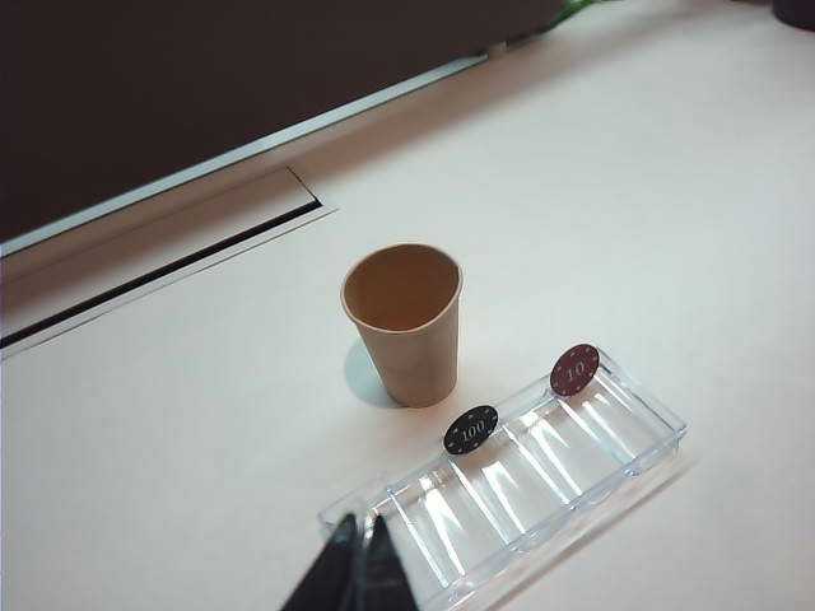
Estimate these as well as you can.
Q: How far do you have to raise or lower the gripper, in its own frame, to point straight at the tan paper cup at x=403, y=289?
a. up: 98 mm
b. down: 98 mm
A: b
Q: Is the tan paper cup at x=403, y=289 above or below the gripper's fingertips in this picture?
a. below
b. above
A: b
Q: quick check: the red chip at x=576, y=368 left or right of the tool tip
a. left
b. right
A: b
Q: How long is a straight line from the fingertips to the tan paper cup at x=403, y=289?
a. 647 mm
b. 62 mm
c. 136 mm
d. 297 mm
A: d
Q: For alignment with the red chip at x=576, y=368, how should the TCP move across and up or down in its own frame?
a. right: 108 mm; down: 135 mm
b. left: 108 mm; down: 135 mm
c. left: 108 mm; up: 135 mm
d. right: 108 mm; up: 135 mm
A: a
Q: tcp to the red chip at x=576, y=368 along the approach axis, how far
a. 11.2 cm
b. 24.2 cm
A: b
